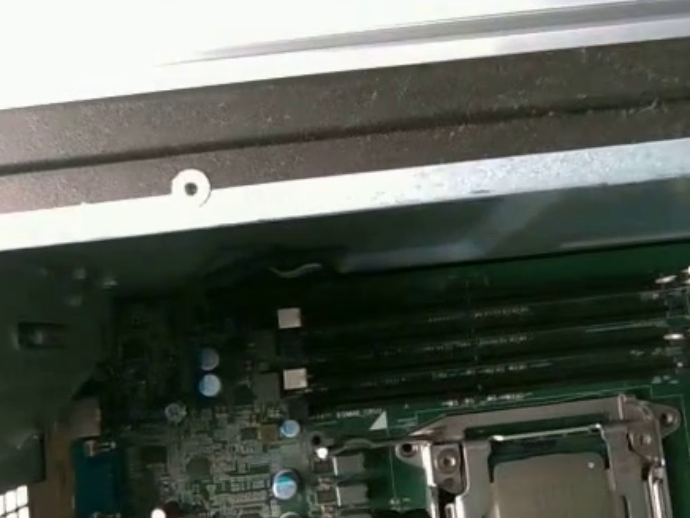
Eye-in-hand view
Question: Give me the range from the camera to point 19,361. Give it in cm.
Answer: 14.2 cm

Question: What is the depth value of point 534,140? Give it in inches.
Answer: 3.2 in

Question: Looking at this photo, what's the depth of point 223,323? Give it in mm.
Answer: 229 mm

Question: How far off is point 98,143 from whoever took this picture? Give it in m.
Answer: 0.082 m

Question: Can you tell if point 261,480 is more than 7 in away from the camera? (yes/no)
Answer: yes

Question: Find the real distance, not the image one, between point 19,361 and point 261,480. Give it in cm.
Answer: 10.6 cm

